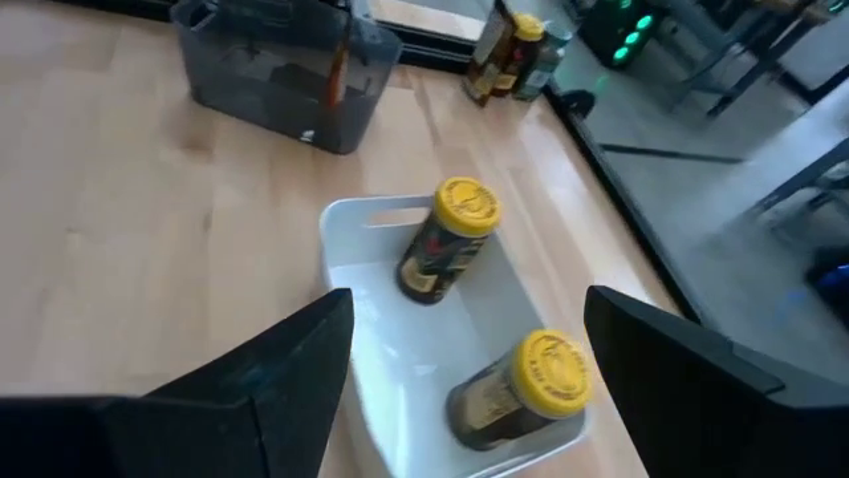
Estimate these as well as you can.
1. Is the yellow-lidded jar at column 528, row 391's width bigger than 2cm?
yes
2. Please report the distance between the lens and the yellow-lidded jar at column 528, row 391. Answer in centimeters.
In camera coordinates, the yellow-lidded jar at column 528, row 391 has a depth of 23.6cm.
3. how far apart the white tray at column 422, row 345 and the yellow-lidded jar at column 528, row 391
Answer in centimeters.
The actual distance between the white tray at column 422, row 345 and the yellow-lidded jar at column 528, row 391 is close to 12.6cm.
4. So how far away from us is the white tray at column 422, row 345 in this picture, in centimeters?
The white tray at column 422, row 345 lies at roughly 34.8cm from the camera.
